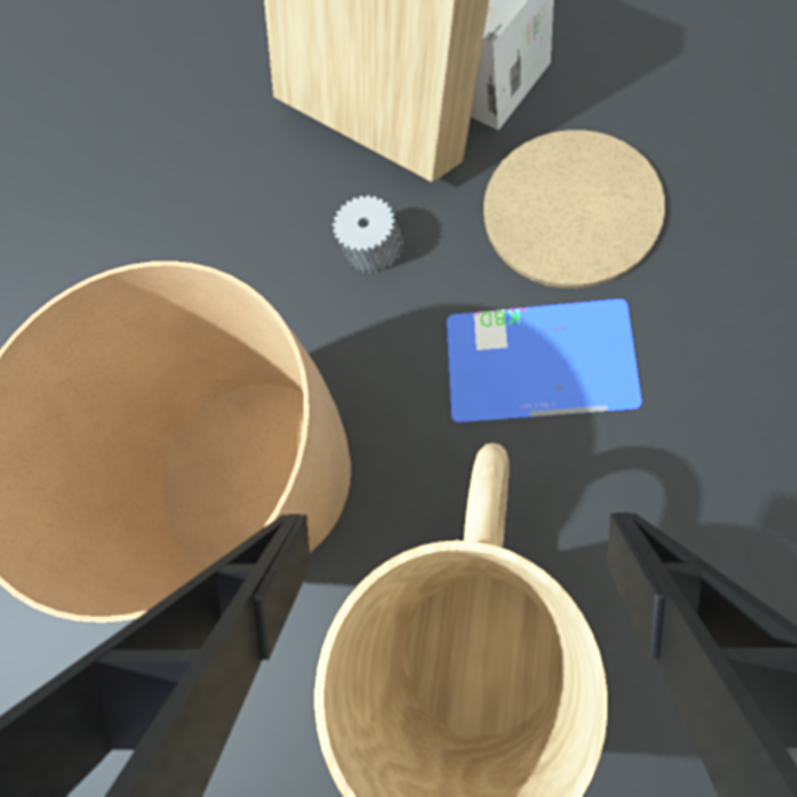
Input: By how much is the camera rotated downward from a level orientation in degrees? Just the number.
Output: 70
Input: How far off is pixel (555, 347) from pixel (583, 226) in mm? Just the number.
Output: 64
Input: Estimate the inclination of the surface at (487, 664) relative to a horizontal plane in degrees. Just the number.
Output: 0
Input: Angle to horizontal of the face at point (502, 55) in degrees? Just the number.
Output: 90
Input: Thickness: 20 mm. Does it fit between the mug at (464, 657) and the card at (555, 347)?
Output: yes
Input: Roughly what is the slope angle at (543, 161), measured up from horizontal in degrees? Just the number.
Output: 0
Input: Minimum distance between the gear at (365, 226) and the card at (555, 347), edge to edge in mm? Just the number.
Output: 42
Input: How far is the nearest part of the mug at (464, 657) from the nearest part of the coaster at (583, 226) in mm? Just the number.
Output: 102
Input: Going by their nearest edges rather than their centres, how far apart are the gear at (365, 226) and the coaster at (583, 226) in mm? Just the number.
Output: 43
